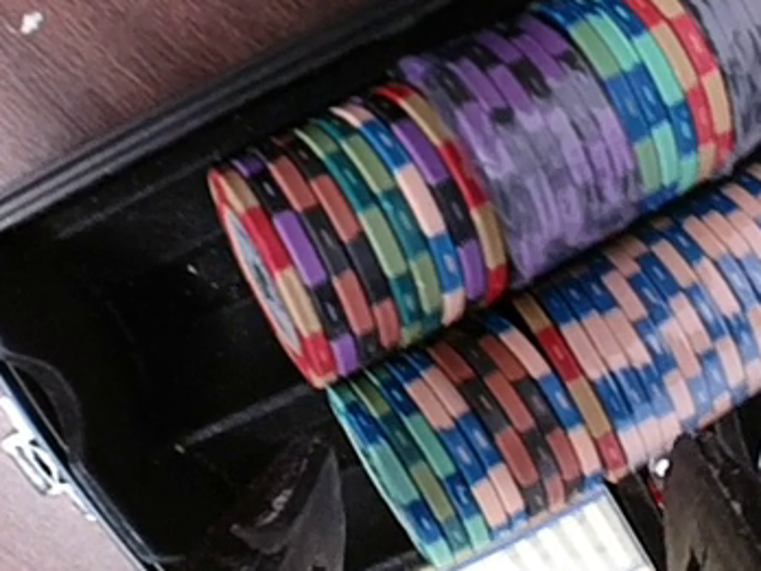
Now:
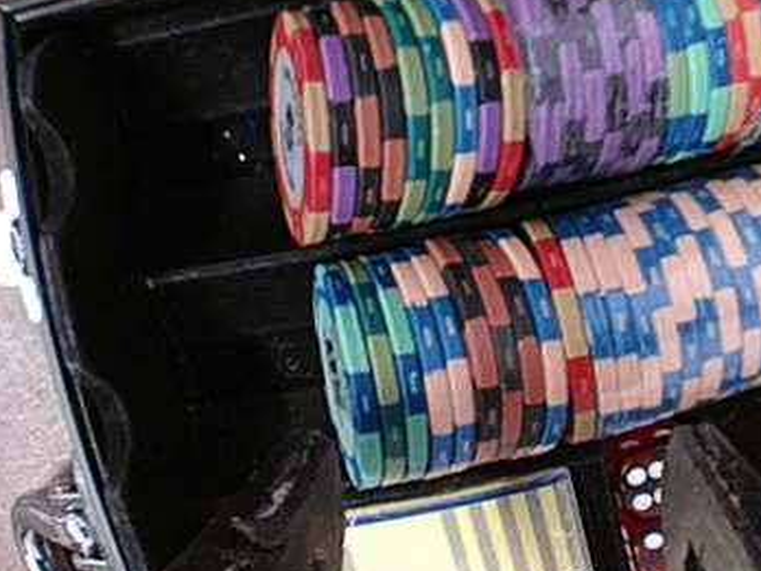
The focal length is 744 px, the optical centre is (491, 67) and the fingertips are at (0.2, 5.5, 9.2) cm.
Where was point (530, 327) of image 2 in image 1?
[553, 420]
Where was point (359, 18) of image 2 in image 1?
[306, 183]
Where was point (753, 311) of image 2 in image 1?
[751, 347]
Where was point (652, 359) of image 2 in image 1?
[669, 415]
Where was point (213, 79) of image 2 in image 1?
[161, 228]
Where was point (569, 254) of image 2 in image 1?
[572, 341]
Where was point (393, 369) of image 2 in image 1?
[441, 489]
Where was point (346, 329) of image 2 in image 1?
[386, 466]
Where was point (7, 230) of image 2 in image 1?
[28, 450]
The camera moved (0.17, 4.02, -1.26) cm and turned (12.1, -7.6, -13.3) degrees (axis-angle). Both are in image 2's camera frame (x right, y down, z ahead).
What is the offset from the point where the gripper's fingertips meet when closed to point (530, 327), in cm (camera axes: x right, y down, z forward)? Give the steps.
Same point in image 1: (553, 420)
Lens distortion: noticeable, but triangulation still works here
With the camera's turn undone = (553, 420) rotated by (-12.1, 7.6, 13.3) degrees = (553, 662)
Disparity in y = 662 - 327 = 335 px
Pixels from centre = 662 - 67 = 595 px
Depth = (focal length * move down - pixels from centre * move ahead) / disparity = (744 * 4.02 - 595 * (-1.26)) / 335 = (2990.88 - (-749.7)) / 335 = 3740.58 / 335 = 11.2 cm
Right of the camera ~ 0.6 cm
Down from the camera ~ 4.1 cm
Offset = (right, down, depth) - fingertips = (0.6, 4.1, 11.2) - (0.2, 5.5, 9.2) = (0.4, -1.4, 2.0) cm
Between the fingers? no
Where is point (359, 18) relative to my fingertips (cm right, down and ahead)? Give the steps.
Same point in image 1: (306, 183)
Lens distortion: small
With the camera's turn undone = (306, 183) rotated by (-12.1, 7.6, 13.3) degrees = (360, 309)
Disparity in y = 309 - 18 = 291 px
Pixels from centre = 309 - 67 = 242 px
Depth = (focal length * move down - pixels from centre * move ahead) / disparity = (744 * 4.02 - 242 * (-1.26)) / 291 = (2990.88 - (-304.92)) / 291 = 3295.8 / 291 = 11.3 cm
Right of the camera = (x - centre x) * depth / focal length = (359 - 491) * 11.3 / 744 = -2.0 cm
Down from the camera = (y - centre y) * depth / focal length = (18 - 67) * 11.3 / 744 = -0.7 cm
Offset = (right, down, depth) - fingertips = (-2.0, -0.7, 11.3) - (0.2, 5.5, 9.2) = (-2.2, -6.2, 2.1) cm
Between the fingers? no
